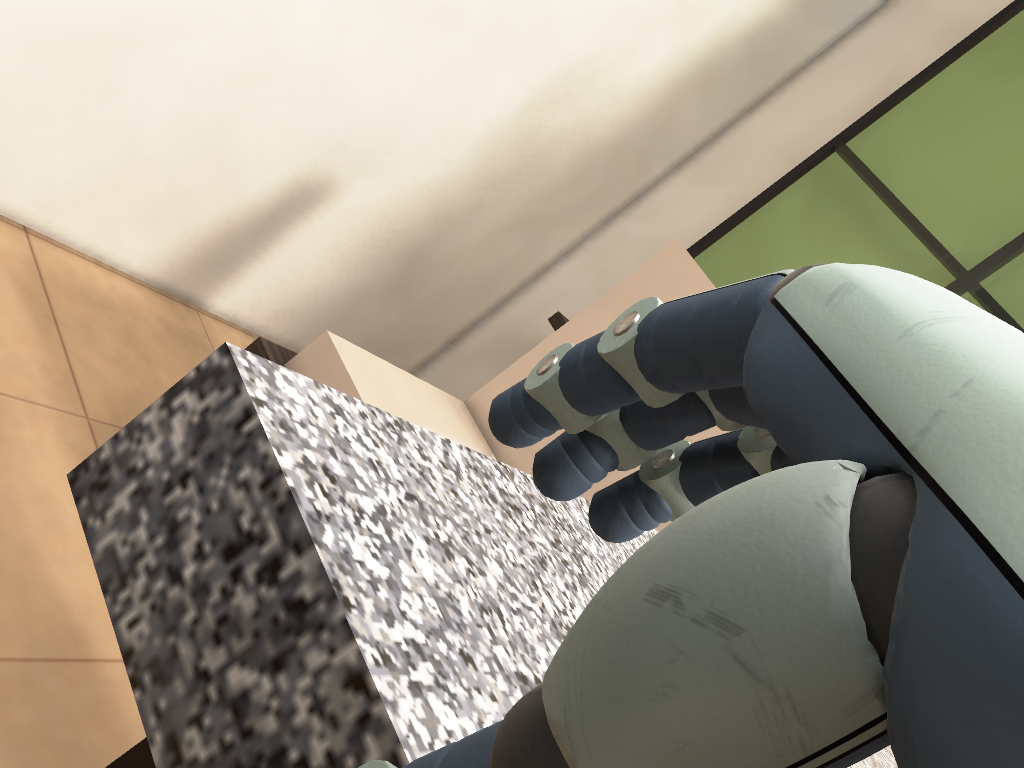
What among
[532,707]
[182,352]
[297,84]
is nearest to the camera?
[532,707]

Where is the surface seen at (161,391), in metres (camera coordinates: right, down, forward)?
(-0.748, 0.016, 2.016)

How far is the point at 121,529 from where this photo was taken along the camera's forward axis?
242mm

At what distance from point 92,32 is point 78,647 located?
108.9cm

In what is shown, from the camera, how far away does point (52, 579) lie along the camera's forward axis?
1.421m

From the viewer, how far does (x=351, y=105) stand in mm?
2143

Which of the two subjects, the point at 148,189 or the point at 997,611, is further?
the point at 148,189

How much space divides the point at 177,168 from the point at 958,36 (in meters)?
2.147

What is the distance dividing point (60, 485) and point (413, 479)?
1.470 meters

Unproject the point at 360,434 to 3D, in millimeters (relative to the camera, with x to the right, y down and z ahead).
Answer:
(-45, 15, 279)

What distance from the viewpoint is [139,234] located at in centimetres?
214.5

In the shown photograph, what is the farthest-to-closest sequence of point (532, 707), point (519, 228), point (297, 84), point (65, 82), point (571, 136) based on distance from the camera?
1. point (519, 228)
2. point (571, 136)
3. point (297, 84)
4. point (65, 82)
5. point (532, 707)

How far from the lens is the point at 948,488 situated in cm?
7.2

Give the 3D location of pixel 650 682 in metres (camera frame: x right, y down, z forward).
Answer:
(0.012, 0.026, 0.081)

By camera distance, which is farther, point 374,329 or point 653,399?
point 374,329

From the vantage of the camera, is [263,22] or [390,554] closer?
[390,554]

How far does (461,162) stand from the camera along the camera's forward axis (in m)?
2.467

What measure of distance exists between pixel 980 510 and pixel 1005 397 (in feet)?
0.043

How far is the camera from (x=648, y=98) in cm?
262.5

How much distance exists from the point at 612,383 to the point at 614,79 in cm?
248.7

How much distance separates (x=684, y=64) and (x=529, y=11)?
1.953 ft

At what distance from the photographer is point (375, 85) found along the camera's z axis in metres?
2.130

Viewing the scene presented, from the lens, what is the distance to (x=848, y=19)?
2777 millimetres
